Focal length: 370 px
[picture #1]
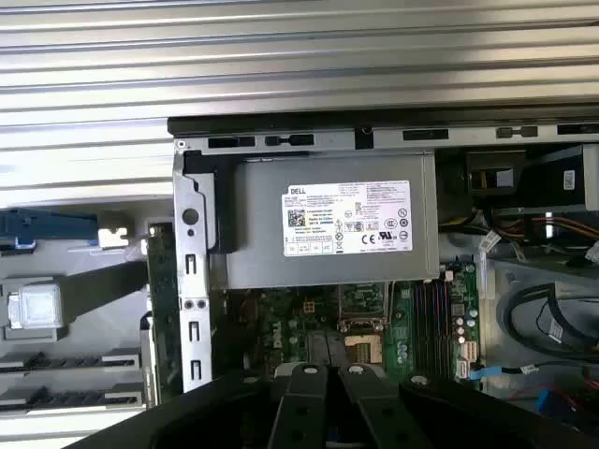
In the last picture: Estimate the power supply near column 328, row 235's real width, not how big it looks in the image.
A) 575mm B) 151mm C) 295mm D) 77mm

D)

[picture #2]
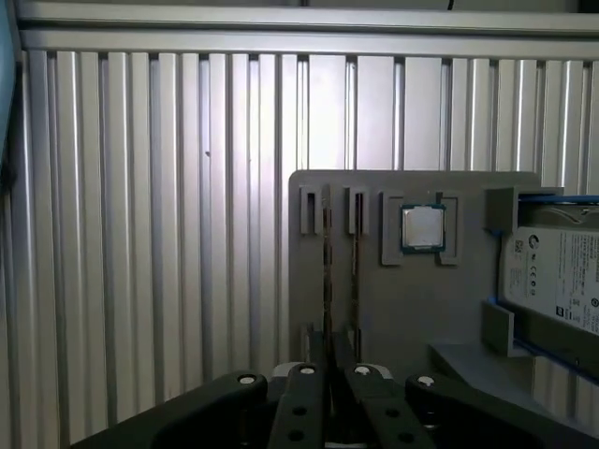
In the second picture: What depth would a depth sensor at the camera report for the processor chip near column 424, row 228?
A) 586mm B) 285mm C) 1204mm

B)

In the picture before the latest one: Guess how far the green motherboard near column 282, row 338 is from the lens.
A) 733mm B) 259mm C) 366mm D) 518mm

C)

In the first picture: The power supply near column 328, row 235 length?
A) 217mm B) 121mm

B)

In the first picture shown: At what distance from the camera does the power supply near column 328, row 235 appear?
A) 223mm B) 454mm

A)

